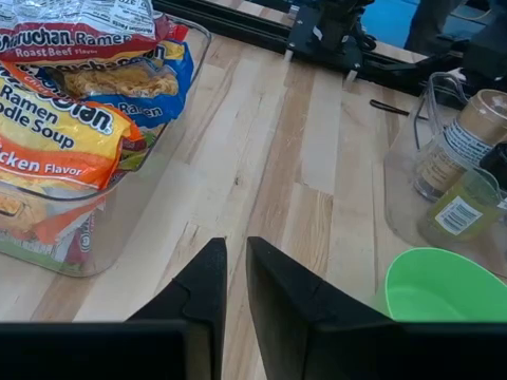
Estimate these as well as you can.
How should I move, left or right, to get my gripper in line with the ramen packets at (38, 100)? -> left
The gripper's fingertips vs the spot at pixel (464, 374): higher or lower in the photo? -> higher
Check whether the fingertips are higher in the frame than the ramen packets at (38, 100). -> no
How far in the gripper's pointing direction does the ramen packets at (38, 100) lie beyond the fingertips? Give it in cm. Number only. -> 12.7
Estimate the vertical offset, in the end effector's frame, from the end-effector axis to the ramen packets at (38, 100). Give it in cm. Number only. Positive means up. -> 3.7
